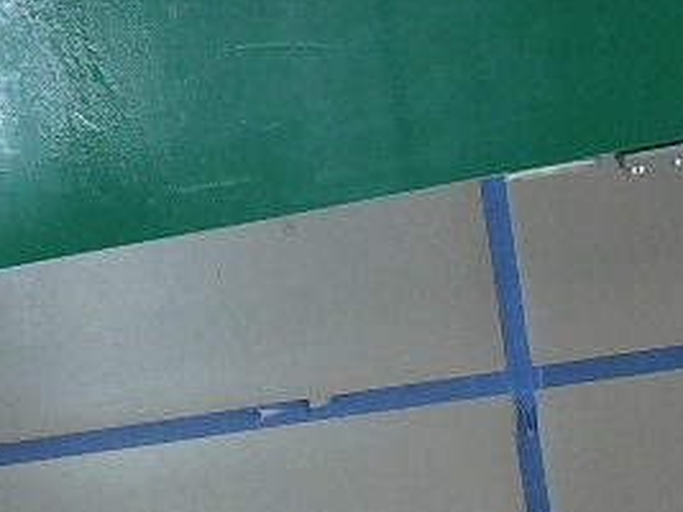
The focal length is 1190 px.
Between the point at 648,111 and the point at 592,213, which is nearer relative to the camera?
the point at 648,111

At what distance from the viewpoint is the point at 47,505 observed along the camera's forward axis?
525 millimetres

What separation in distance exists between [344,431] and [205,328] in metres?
0.072

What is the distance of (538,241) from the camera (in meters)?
0.470

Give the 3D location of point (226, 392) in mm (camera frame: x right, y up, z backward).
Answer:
(-47, -56, -502)

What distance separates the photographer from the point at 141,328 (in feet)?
1.630

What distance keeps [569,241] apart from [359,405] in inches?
4.35

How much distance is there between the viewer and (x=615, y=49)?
1.230 feet

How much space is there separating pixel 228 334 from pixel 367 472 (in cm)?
8.3

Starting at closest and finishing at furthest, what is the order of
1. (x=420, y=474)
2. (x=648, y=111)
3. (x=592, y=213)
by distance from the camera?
(x=648, y=111) → (x=592, y=213) → (x=420, y=474)

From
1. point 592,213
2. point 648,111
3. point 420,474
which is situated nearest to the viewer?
point 648,111

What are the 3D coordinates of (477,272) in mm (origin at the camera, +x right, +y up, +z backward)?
(54, -7, -476)

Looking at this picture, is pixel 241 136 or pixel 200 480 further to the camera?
pixel 200 480

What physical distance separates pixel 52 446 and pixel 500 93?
256mm

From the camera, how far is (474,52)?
380 millimetres

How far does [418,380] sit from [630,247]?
0.336 ft

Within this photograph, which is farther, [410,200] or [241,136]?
[410,200]

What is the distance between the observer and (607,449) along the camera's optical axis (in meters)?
0.494

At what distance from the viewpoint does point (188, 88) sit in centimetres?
39.3

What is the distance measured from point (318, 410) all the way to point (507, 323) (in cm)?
8.7

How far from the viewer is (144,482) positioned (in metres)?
0.517

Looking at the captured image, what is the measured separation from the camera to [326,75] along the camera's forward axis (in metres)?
0.387

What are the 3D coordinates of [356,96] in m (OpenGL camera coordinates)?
(0.005, 0.052, -0.387)
